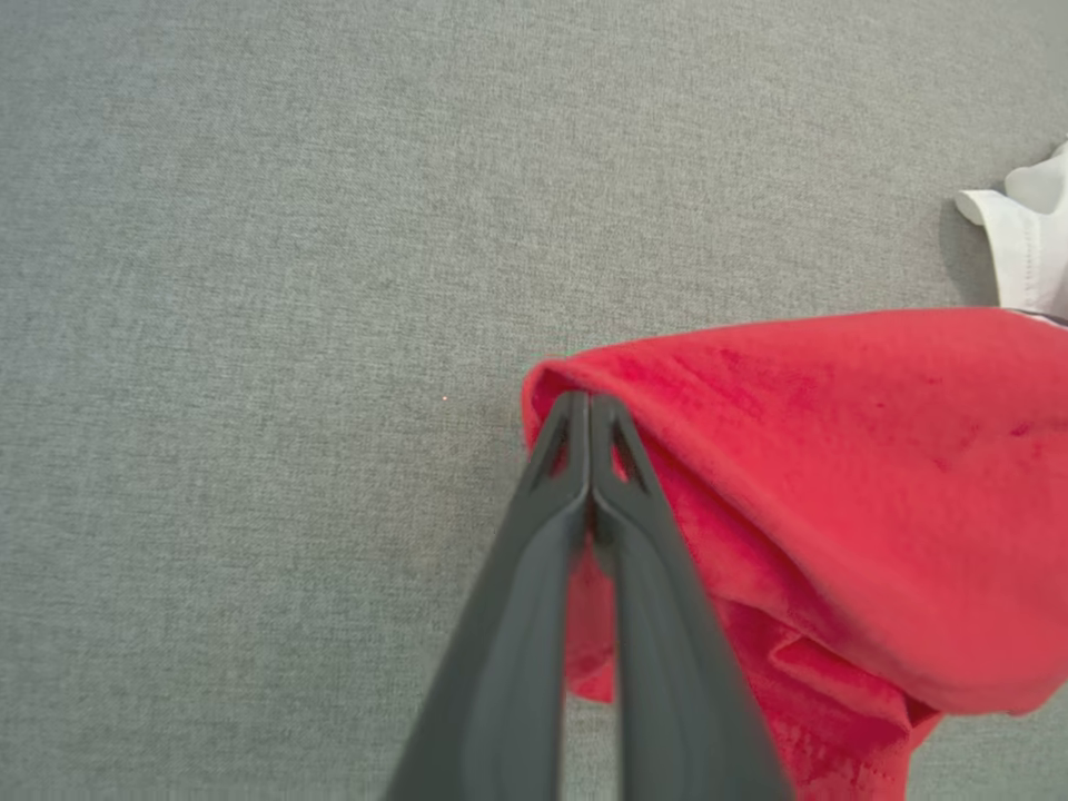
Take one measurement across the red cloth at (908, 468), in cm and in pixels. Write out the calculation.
True size: about 10.6 cm
Edges: (894, 312), (933, 725)
Size in pixels = sqrt((933 - 894)^2 + (725 - 312)^2) = 415 px
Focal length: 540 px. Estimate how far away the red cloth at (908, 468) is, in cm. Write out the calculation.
Distance from the camera = focal length * true size / size in pixels = 540 * 10.6 / 415 = 13.8 cm
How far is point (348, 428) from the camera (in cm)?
15.6
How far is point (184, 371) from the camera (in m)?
0.152
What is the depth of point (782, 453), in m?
0.128
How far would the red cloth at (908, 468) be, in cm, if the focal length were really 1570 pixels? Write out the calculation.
Distance from the camera = focal length * true size / size in pixels = 1570 * 10.6 / 415 = 40.1 cm
